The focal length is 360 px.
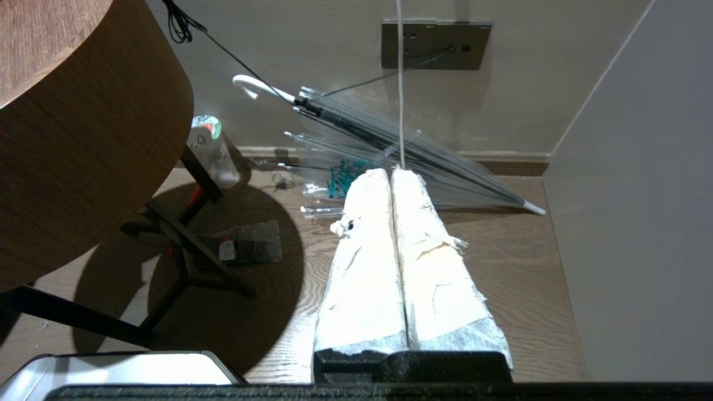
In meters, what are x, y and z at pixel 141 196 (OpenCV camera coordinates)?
(-0.226, -0.006, 0.374)

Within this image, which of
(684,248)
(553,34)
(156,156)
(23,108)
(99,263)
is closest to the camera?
(23,108)

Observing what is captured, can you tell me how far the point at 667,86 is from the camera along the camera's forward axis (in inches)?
19.14

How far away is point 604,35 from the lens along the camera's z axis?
1.867ft

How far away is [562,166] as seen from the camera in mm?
782

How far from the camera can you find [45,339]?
2.515 feet

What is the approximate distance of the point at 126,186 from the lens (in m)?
0.353

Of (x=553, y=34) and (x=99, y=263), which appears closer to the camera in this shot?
(x=553, y=34)

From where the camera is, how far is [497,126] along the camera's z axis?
30.37 inches

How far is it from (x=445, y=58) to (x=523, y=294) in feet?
1.653

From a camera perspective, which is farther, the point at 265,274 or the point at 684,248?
the point at 265,274

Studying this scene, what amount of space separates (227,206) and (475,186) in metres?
0.600

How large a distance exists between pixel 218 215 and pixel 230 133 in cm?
20.4

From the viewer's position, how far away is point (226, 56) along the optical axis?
2.176 feet

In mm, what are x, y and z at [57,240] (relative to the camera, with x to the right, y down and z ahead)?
(-275, 35, 327)

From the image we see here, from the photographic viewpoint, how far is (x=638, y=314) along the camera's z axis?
0.535m

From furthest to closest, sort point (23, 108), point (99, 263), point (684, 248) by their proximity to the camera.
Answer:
point (99, 263) → point (684, 248) → point (23, 108)

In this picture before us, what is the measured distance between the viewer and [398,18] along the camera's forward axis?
1.848 feet

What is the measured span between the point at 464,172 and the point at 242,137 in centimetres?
53.2

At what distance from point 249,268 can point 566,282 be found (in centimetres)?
69.4

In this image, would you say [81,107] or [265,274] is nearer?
[81,107]

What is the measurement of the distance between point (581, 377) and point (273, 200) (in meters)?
0.758

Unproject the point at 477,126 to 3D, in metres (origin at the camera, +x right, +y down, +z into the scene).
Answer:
(0.261, -0.166, 0.780)
